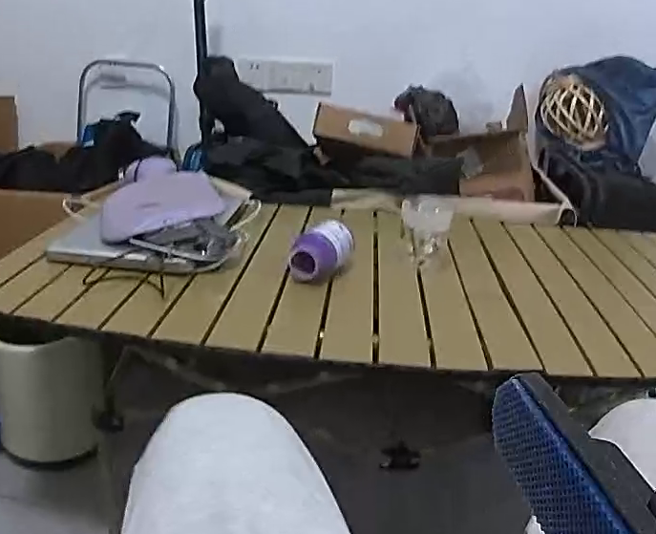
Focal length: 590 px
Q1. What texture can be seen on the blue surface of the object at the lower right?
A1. It has a fine, mesh-like grid texture.

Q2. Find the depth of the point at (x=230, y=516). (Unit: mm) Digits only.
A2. 315

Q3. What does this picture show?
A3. A cluttered room with a table holding a few items, with cardboard boxes, bags and dark fabric piled behind it against a pale wall.

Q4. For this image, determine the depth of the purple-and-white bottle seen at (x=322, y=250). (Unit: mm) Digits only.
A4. 791

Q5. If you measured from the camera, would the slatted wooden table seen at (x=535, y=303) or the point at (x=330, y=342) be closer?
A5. point at (x=330, y=342)

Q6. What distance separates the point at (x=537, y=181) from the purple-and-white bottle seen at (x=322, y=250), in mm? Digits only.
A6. 670

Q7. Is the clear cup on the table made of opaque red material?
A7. No, it's transparent.

